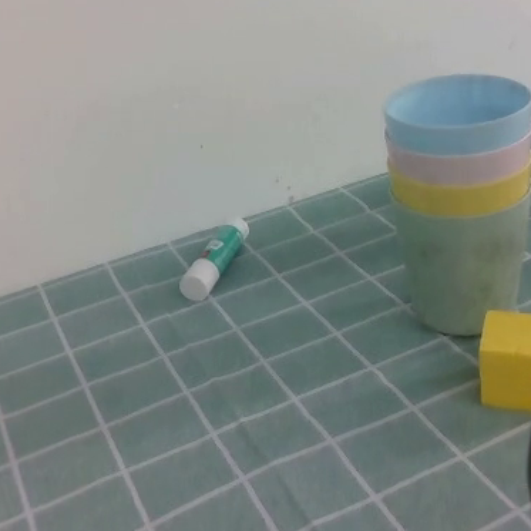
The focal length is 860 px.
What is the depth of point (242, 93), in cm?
63.9
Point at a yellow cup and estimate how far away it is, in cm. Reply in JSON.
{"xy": [434, 200], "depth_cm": 44.6}
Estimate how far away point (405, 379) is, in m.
0.475
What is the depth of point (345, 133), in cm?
69.2
